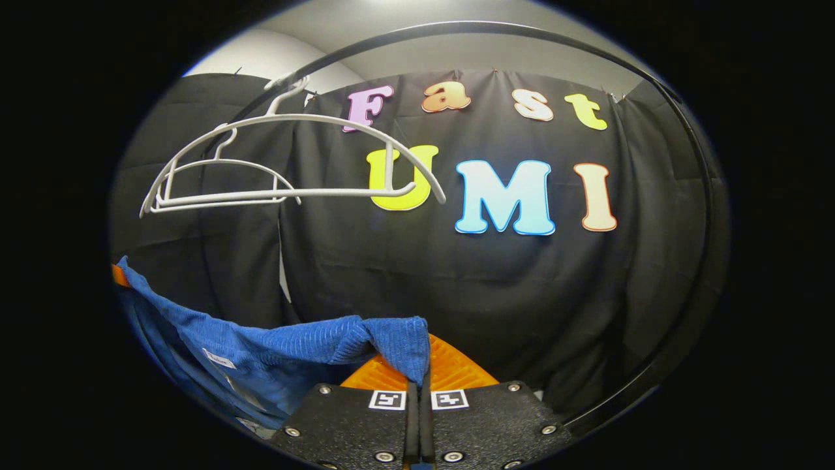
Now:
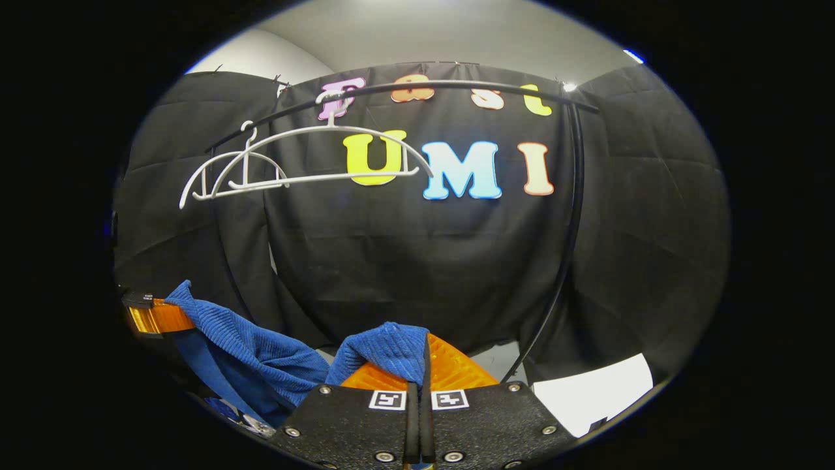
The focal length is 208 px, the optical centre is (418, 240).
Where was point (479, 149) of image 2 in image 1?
[527, 170]
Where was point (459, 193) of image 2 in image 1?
[501, 227]
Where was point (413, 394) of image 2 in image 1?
on the gripper
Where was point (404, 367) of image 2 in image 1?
on the gripper
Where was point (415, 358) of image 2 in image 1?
on the gripper
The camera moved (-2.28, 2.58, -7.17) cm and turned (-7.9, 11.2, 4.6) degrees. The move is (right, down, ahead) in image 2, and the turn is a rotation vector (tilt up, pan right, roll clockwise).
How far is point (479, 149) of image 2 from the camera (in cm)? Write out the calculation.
Match in image 1: (527, 170)
Lens distortion: too large to triangulate
Depth ≈ 73.9 cm
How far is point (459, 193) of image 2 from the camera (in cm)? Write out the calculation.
Match in image 1: (501, 227)
Lens distortion: small
With the camera's turn undone = (501, 227) rotated by (7.9, -11.2, -4.6) degrees = (456, 194)
Disparity in x = 456 − 459 = -3 px, too small to triangulate
Depth ≈ 78.9 cm
